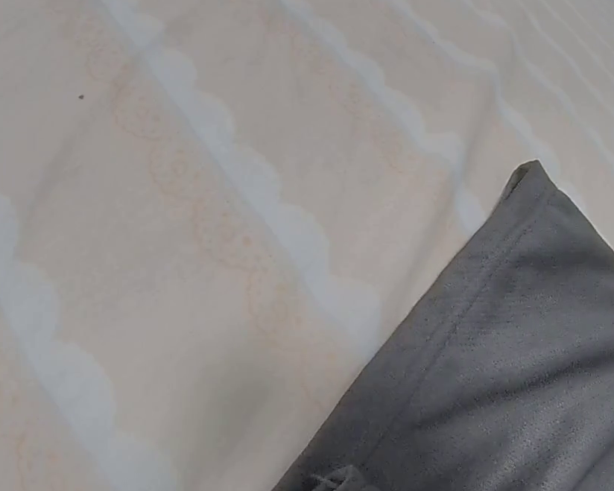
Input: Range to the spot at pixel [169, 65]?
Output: 15.4 centimetres.
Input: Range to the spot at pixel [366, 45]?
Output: 19.2 centimetres.
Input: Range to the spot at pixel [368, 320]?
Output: 12.3 centimetres.
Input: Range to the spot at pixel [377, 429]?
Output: 10.4 centimetres.
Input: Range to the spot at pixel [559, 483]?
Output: 10.5 centimetres.
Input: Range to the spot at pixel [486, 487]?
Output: 10.0 centimetres.
